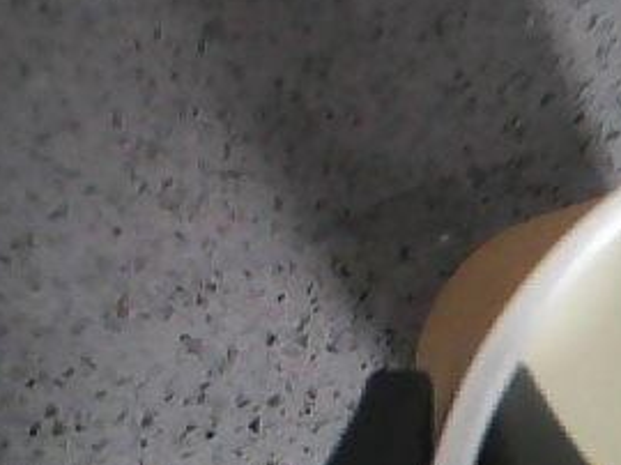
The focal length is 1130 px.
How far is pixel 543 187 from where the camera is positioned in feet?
0.790

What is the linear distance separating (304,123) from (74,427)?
0.075 m

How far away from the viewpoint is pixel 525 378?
4.39 inches

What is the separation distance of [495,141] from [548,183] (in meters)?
0.015

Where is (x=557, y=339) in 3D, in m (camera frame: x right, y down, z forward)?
(0.046, 0.020, 0.206)

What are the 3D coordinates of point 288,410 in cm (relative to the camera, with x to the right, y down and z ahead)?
(-0.4, 3.6, 23.5)

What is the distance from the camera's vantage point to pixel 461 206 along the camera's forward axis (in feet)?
0.787

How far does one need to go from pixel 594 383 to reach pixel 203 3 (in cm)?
11.1

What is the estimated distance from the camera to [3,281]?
232 mm

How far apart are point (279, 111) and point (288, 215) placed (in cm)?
2.2

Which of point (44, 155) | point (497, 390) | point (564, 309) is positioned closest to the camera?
point (497, 390)

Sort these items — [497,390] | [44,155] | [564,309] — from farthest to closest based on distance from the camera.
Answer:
1. [44,155]
2. [564,309]
3. [497,390]

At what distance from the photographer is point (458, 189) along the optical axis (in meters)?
0.240

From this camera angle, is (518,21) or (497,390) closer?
(497,390)

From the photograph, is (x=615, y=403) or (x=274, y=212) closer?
(x=615, y=403)

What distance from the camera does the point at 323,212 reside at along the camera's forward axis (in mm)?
238

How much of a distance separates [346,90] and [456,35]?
27 millimetres

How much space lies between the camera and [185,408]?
0.768 ft

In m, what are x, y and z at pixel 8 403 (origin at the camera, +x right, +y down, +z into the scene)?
(-0.058, 0.033, 0.232)

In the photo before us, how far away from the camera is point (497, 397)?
0.343 ft

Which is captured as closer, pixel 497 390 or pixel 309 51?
pixel 497 390

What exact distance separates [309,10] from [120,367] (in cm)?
8.2

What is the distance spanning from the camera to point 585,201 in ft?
0.790
